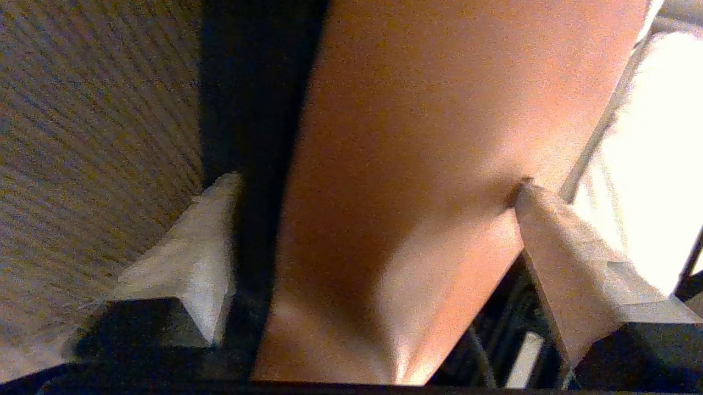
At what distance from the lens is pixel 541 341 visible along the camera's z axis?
1.336ft

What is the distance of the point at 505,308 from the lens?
44.0cm
